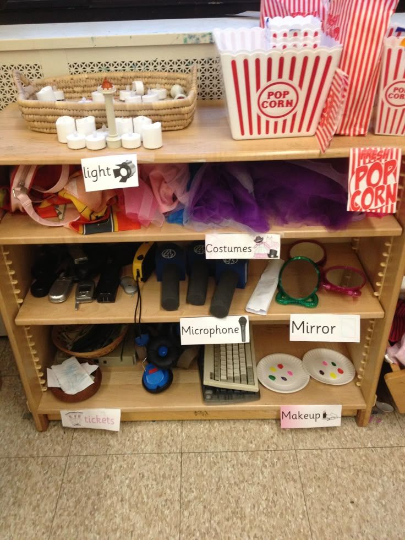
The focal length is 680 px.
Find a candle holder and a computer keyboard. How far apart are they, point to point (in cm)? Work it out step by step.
Candle holder: at (110, 114), depth ≈ 147.5 cm
Computer keyboard: at (230, 366), depth ≈ 193.2 cm
Gap in the image plane ≈ 67.7 cm
Depth gap = 193.2 - 147.5 = 45.7 cm
Distance = √(gap in the image plane² + depth gap²) = √(67.7² + 45.7²) = 81.7 cm
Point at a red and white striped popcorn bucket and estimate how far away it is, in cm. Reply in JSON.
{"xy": [277, 88], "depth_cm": 145.7}
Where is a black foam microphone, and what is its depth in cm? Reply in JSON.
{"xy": [170, 274], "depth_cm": 176.4}
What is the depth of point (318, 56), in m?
1.413
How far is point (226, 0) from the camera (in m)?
1.918
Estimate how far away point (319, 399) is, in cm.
188.8
